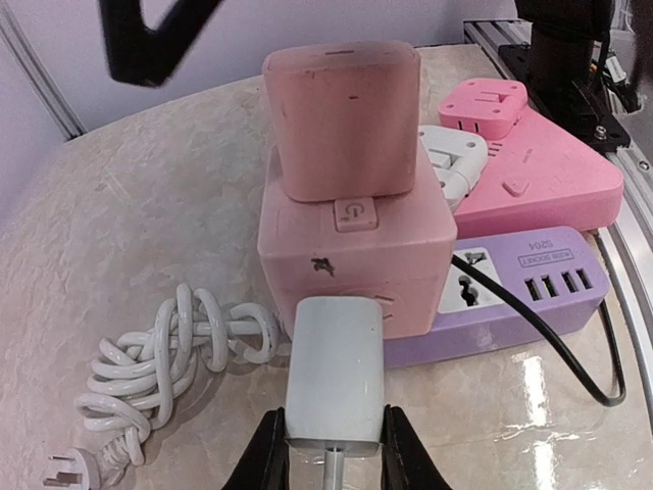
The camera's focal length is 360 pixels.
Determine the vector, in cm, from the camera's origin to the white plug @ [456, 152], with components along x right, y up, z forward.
[7.4, 5.3, 19.4]
